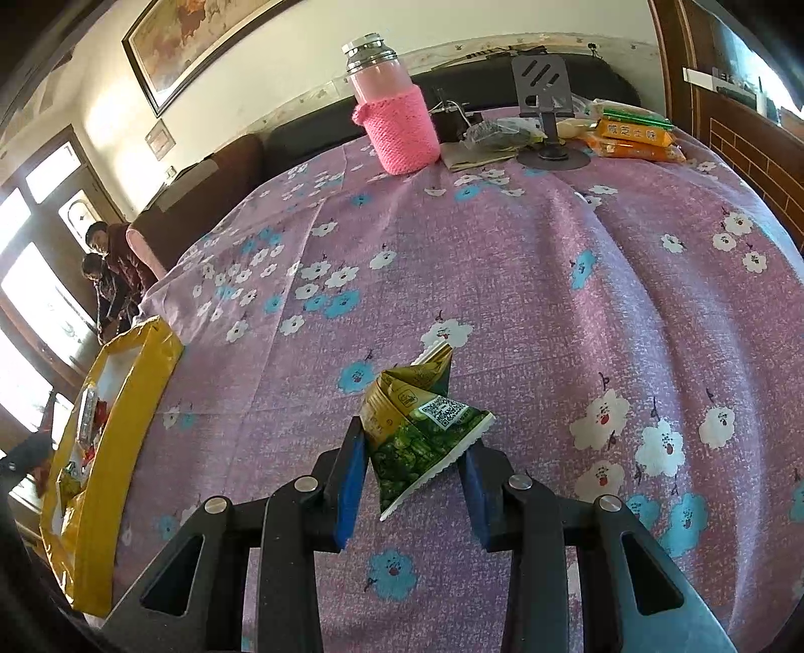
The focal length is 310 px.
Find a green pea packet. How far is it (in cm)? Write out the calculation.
Pixel: (417, 431)
Opposite edges: (373, 382), (444, 468)
Apparent size = √((444 − 373)² + (468 − 382)²) = 112 px
Actual size ≈ 3.9 cm
Distance from the camera = focal length × actual size / apparent size = 310 × 3.9 / 112 = 10.8 cm
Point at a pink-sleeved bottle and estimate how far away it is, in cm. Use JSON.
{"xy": [392, 109], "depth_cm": 26.3}
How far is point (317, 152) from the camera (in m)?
1.278
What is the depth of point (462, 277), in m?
0.184
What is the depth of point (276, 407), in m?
0.170
